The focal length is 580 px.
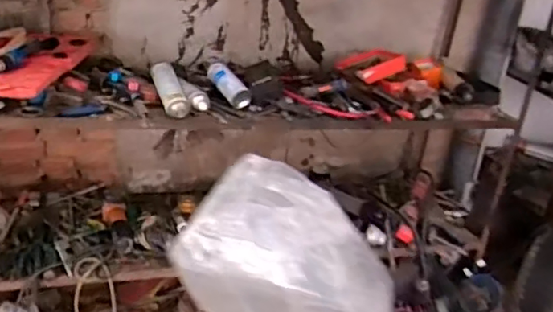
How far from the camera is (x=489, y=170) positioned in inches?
87.37

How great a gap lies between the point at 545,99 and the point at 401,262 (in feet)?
2.438

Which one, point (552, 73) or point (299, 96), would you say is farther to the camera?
point (552, 73)

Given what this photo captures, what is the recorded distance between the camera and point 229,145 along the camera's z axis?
7.013 feet

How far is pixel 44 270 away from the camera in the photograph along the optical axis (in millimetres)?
1580

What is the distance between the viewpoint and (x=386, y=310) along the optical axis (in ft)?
1.899

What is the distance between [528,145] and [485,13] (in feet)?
1.985

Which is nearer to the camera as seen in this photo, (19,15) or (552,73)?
(19,15)

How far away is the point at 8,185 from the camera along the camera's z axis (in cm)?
193.9

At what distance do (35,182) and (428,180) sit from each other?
4.538ft

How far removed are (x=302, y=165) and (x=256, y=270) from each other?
168.6cm

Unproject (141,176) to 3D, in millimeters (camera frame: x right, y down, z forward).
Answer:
(-483, 73, 2069)

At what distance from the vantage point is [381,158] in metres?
2.047

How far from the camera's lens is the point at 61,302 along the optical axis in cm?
210.7

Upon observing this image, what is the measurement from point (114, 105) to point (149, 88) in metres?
0.107

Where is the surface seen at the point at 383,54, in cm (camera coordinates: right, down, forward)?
(36.5, -34.6, 197.3)

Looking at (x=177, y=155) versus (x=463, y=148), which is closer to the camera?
(x=177, y=155)

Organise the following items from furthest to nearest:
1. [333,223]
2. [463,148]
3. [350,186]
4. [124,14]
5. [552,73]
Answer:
[463,148] > [350,186] > [552,73] > [124,14] > [333,223]

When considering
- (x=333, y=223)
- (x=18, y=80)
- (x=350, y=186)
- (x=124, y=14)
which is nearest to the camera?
(x=333, y=223)

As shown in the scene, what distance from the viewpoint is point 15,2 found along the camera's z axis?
5.385 ft

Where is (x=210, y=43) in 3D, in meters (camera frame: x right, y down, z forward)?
(-0.215, -0.371, 1.903)

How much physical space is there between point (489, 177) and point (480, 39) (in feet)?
1.765

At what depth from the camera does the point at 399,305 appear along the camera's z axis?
1.969 m
